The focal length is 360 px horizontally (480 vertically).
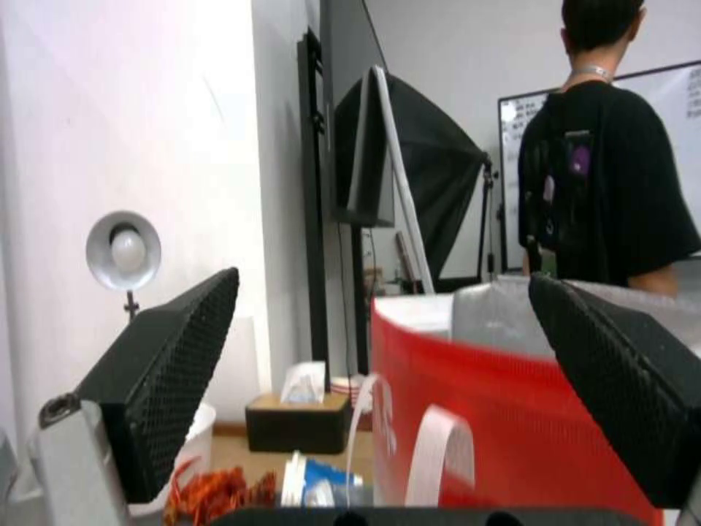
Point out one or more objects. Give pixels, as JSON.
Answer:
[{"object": "bag", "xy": [511, 410]}]

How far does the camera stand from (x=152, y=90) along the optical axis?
0.955m

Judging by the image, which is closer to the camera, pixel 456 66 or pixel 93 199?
pixel 93 199

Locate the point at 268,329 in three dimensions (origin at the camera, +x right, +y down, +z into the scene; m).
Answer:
(-0.212, 0.123, 0.898)

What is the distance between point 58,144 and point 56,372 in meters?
0.523

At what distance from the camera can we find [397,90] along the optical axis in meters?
1.273

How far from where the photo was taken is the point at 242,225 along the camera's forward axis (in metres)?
0.903

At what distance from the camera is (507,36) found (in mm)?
2502

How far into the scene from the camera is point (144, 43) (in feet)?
3.132

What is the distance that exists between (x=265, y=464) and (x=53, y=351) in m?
0.815

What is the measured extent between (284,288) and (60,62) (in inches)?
32.48

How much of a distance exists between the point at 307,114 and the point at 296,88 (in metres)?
0.180

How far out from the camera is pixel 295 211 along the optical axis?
3.511 feet

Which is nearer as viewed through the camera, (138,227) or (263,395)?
(138,227)

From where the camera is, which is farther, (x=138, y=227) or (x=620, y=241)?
(x=620, y=241)

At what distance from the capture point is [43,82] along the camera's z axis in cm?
104.0

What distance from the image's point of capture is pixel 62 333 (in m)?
1.069

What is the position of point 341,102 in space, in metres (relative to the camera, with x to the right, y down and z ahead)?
(-0.028, -0.313, 0.911)
